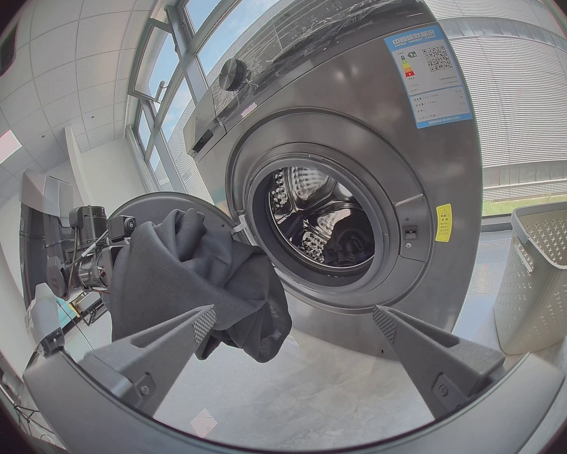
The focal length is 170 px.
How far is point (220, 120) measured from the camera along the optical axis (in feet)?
0.969

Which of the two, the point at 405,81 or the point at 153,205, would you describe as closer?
the point at 405,81

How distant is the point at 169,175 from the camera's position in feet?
7.237

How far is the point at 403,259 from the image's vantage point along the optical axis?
0.752 feet

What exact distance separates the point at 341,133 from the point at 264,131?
134mm

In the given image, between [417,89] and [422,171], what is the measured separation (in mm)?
94

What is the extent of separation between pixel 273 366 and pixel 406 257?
1.981 feet

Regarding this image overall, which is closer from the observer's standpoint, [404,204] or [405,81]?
[405,81]

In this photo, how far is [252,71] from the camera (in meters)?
0.200

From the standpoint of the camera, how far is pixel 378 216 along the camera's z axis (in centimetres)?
22.4

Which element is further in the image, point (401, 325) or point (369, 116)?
point (369, 116)

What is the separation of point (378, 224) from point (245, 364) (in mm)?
716

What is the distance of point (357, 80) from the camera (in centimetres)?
14.4

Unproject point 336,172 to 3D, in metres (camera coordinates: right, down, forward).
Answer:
(0.076, -0.078, 0.227)

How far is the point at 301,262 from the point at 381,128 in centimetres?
38.4

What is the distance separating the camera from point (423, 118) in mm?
125

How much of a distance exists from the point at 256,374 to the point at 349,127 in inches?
30.47

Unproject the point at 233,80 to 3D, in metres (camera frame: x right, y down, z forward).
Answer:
(-0.085, -0.238, 0.216)

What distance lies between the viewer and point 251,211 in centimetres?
39.8

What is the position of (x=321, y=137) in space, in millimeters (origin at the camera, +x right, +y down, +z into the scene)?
(53, -126, 219)

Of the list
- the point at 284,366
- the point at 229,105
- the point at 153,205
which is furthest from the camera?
the point at 284,366

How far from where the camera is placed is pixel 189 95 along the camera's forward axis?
130.6 centimetres

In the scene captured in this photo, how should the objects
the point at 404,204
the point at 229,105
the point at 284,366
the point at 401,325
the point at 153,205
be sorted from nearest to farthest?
the point at 401,325 < the point at 404,204 < the point at 229,105 < the point at 153,205 < the point at 284,366
